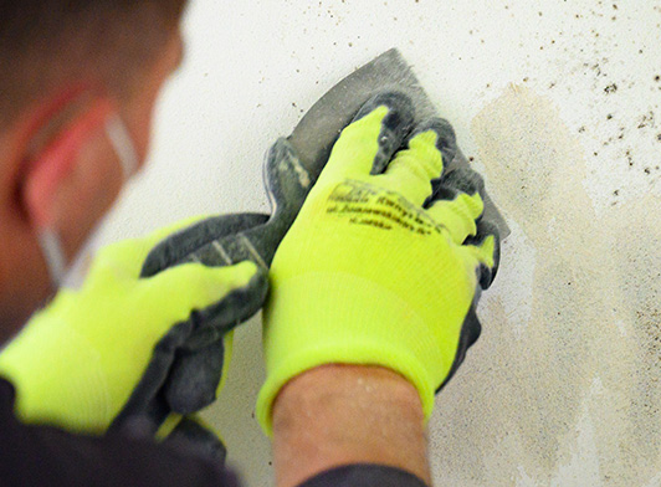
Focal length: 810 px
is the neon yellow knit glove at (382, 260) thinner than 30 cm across Yes
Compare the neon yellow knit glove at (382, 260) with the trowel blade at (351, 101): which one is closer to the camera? The neon yellow knit glove
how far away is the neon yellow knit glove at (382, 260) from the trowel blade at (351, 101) 14.2 cm
